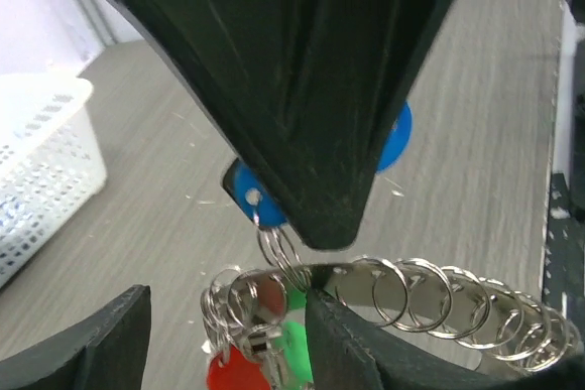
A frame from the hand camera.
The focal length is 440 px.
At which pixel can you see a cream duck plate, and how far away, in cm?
No cream duck plate in view
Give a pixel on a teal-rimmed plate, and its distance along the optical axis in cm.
Not in view
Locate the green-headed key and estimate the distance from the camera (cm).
(296, 348), 15.8 centimetres
